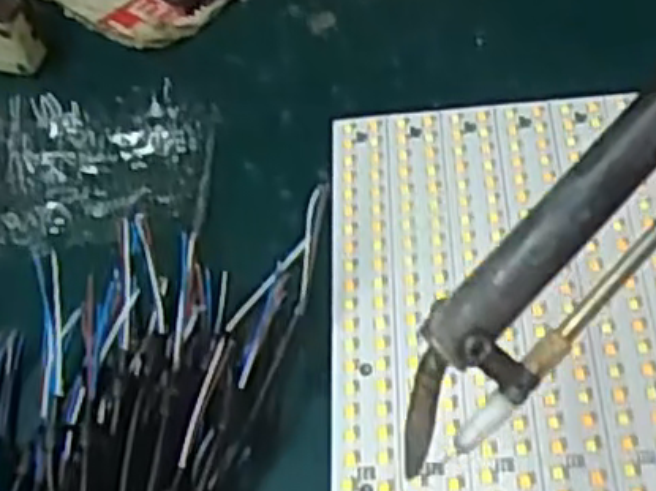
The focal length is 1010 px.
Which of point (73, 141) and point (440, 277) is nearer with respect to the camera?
point (440, 277)

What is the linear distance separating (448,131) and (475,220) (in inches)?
1.42

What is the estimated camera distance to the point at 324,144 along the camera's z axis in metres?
0.34

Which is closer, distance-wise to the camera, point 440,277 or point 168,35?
point 440,277

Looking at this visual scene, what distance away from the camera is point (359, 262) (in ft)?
1.00

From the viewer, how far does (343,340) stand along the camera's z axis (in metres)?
0.29

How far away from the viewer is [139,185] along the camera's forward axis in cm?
33.7

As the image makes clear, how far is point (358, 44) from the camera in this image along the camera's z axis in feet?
1.21

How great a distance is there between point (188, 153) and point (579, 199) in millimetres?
181

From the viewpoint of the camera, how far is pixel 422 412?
203 millimetres

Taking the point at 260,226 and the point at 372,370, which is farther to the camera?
the point at 260,226

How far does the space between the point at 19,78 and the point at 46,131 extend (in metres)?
0.04

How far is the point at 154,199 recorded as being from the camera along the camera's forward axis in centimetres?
33.1

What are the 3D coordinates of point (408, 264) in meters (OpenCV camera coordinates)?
(0.024, 0.006, 0.302)

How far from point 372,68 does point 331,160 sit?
0.05 m

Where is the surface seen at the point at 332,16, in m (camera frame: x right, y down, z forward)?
(0.002, -0.087, 0.378)

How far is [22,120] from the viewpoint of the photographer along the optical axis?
1.153 ft

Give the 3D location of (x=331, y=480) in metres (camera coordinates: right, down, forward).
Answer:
(0.001, 0.062, 0.271)

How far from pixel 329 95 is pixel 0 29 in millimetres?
119

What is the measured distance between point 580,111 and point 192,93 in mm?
136

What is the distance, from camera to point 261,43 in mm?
374

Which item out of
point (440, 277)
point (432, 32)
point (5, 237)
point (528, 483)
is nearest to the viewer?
point (528, 483)

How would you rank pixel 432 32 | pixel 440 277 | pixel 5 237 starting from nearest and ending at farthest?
1. pixel 440 277
2. pixel 5 237
3. pixel 432 32
